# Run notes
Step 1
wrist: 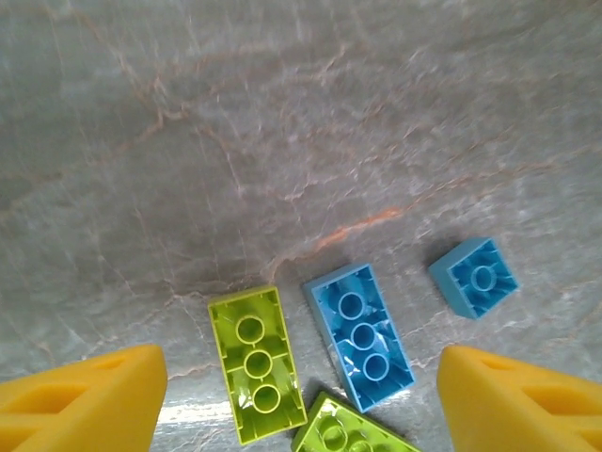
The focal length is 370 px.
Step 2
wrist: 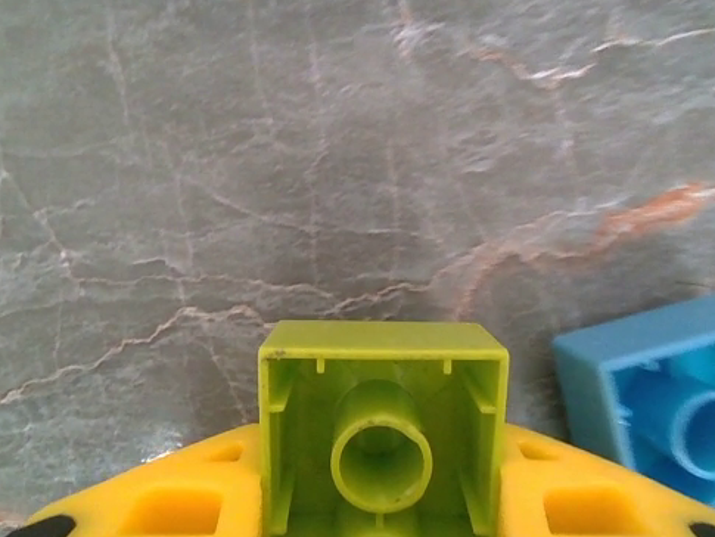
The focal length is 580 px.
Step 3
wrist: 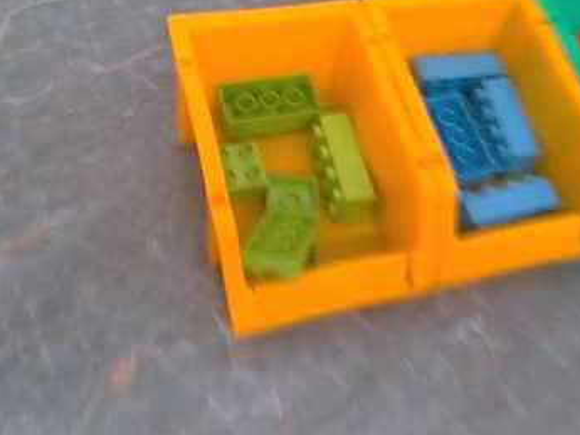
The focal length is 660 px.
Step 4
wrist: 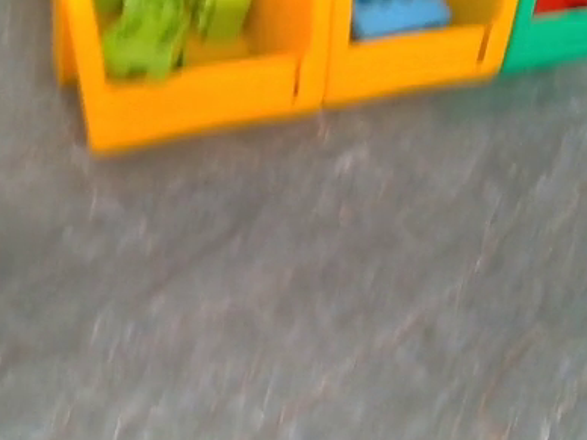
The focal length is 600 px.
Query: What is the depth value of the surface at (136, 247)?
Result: About 27.6 centimetres
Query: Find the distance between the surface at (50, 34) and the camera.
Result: About 30.4 centimetres
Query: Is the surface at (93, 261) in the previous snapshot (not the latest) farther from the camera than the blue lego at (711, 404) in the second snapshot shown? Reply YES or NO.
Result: YES
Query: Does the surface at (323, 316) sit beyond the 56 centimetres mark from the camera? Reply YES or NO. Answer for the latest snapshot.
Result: NO
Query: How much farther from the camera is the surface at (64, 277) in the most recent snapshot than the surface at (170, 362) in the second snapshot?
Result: 15.5 centimetres
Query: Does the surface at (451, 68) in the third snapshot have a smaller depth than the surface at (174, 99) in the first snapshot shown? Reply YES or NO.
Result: NO
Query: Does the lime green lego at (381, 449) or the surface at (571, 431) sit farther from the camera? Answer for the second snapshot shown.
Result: The surface at (571, 431)
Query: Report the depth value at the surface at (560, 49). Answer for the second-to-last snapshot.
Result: About 42.0 centimetres
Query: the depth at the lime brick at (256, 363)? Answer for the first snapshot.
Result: About 17.0 centimetres
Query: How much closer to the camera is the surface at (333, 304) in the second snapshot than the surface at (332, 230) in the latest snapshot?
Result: 21.7 centimetres
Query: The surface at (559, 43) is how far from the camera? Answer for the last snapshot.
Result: About 38.6 centimetres
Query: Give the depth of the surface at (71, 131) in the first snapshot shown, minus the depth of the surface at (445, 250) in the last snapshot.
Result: -16.7 centimetres
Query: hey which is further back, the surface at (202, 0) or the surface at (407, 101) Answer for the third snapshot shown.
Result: The surface at (202, 0)
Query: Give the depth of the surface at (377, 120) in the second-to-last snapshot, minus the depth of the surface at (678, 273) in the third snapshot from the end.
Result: 29.2 centimetres
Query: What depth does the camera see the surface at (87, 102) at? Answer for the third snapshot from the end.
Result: About 9.8 centimetres
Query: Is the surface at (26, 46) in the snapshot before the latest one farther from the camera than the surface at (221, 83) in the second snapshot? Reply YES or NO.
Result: YES
